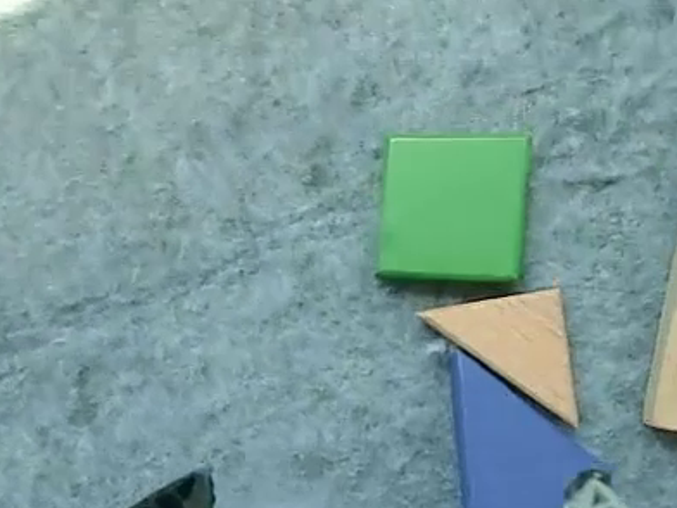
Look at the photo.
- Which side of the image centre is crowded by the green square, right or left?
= right
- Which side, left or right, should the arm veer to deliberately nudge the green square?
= right
